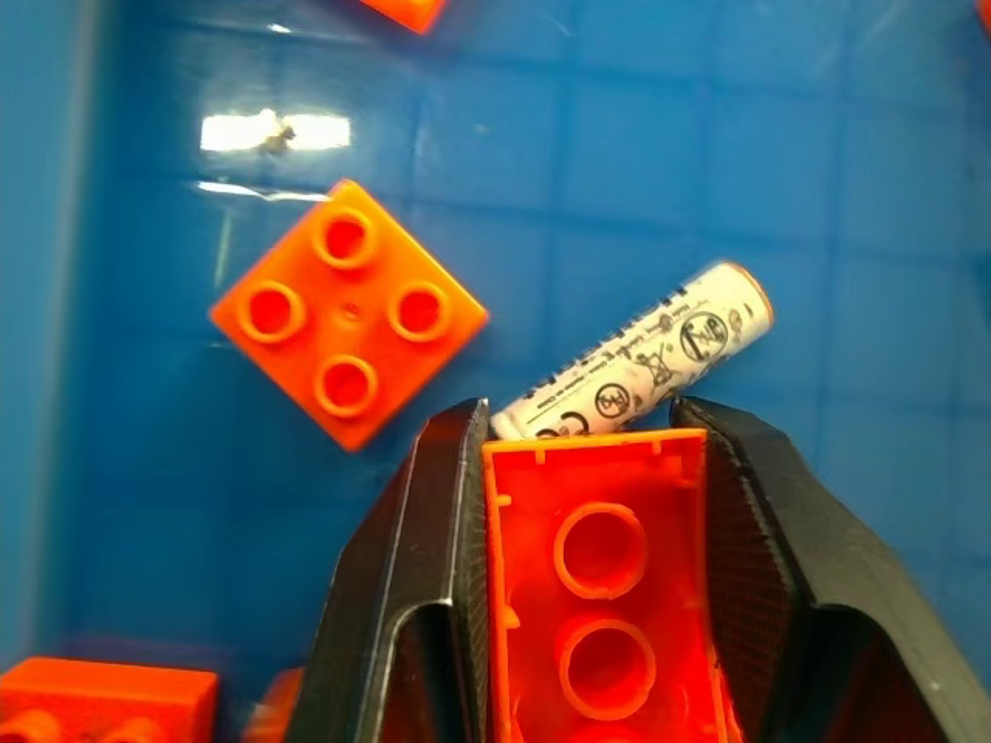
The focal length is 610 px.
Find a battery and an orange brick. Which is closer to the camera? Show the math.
Battery: pixel (634, 373), depth ≈ 10.3 cm
Orange brick: pixel (595, 606), depth ≈ 8.3 cm
Compare the depths: 8.3 < 10.3
Closer: orange brick
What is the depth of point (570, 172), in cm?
11.7
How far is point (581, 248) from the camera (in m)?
0.117
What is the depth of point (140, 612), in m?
0.105
